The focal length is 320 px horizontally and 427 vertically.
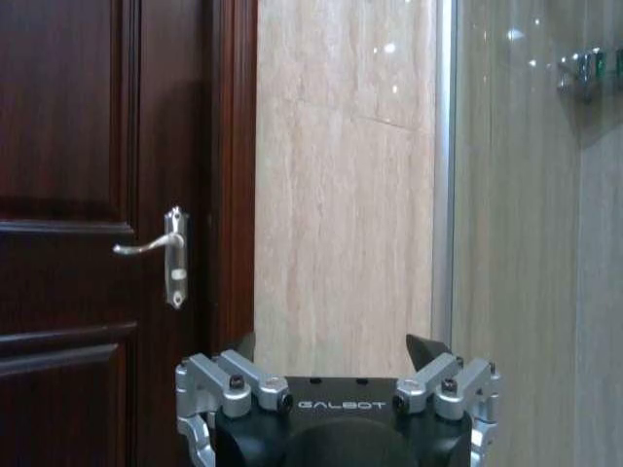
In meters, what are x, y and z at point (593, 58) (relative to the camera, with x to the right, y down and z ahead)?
(1.006, -0.482, 1.148)

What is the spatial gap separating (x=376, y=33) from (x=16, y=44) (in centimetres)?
67.7

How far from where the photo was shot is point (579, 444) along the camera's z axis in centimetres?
121.7

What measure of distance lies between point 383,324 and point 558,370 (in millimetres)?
887

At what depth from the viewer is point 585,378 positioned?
4.014ft

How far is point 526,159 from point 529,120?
10.1 cm

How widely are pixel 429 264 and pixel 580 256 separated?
858 millimetres

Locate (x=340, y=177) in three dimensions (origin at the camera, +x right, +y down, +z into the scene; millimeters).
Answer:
(55, -97, 696)

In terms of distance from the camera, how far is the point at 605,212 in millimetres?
1192

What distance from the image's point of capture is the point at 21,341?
0.526 metres

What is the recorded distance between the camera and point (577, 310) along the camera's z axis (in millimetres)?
1254

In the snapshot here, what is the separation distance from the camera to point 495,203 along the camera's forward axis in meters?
0.975

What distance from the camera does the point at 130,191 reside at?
0.596 m

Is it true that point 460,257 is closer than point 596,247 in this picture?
Yes

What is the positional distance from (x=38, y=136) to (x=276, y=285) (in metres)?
0.446

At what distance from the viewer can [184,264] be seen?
629mm

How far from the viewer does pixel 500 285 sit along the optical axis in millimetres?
993

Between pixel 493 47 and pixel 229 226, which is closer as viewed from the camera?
pixel 229 226

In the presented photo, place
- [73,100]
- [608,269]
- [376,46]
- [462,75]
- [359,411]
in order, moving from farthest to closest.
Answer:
[608,269]
[462,75]
[376,46]
[73,100]
[359,411]

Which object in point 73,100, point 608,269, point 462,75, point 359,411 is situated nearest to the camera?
point 359,411

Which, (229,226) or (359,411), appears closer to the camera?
(359,411)

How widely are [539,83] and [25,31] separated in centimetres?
138.8

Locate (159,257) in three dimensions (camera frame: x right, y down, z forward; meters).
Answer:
(-0.303, 0.030, 0.618)
